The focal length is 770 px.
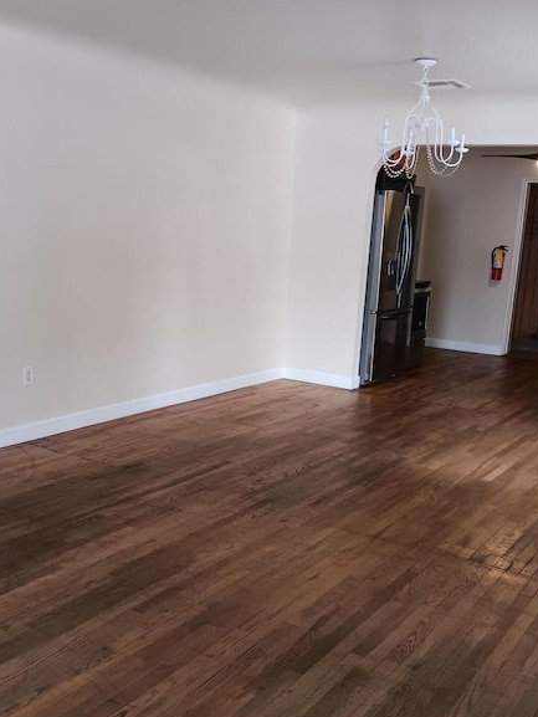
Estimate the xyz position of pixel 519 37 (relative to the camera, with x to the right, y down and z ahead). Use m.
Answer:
(1.26, -1.60, 3.92)

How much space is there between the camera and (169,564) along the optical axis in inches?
125

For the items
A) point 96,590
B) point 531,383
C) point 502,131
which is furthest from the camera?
point 531,383

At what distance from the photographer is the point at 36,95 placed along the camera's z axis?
4629 millimetres

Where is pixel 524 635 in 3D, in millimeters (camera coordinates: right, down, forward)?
(933, 1010, 2741)

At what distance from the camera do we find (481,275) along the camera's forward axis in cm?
912

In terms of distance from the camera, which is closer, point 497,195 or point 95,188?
point 95,188

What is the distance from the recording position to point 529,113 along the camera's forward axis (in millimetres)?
5712

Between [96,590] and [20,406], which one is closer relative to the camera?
[96,590]

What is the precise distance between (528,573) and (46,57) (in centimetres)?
389

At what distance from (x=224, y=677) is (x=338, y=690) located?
0.36 metres

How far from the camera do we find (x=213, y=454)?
15.7 feet

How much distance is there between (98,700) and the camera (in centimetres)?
226

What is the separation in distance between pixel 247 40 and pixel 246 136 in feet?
6.47

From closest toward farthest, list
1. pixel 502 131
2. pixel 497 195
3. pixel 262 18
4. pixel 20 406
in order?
pixel 262 18
pixel 20 406
pixel 502 131
pixel 497 195

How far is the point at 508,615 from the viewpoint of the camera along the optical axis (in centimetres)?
288

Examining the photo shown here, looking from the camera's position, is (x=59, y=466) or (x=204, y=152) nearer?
(x=59, y=466)

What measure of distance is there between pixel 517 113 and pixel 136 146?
2795 millimetres

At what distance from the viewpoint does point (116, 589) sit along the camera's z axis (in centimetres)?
295

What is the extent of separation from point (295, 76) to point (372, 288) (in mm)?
2125

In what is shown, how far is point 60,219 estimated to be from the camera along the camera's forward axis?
4856mm

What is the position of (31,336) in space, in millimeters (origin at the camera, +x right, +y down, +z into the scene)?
(-1465, -134, 4770)

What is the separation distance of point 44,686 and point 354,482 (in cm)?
236
